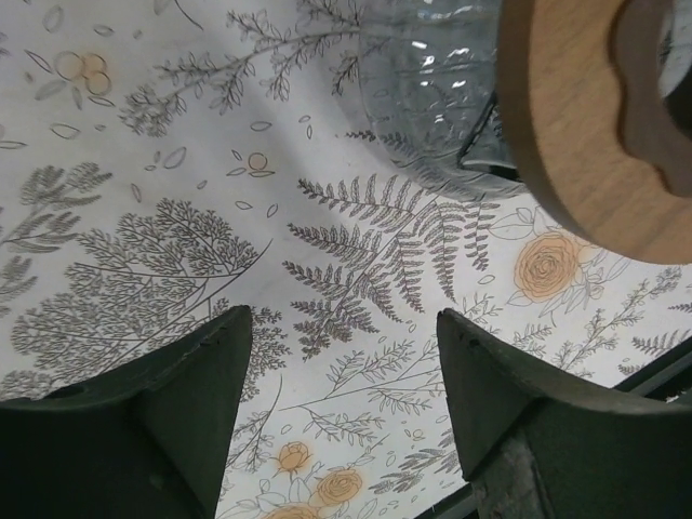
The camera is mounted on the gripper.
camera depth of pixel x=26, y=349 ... 18.0 cm
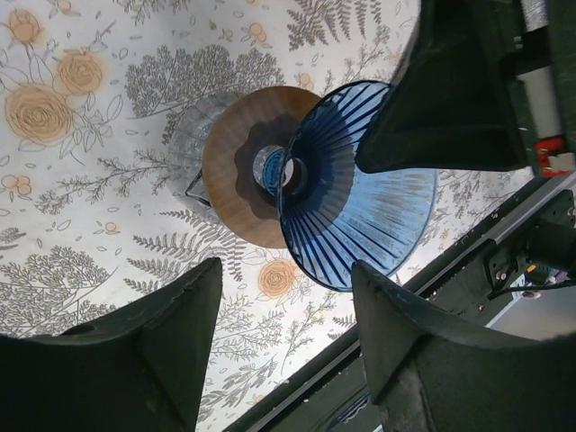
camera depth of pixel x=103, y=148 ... 26.6 cm
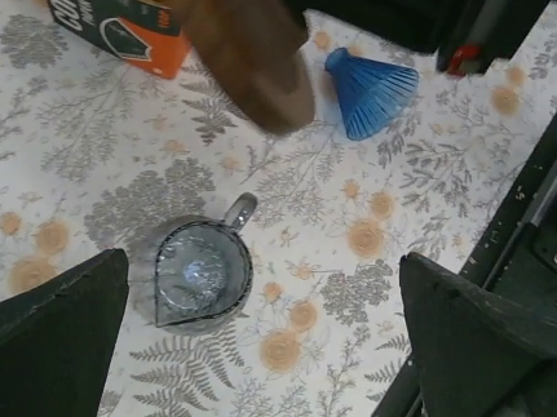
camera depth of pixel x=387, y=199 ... 55.2 cm
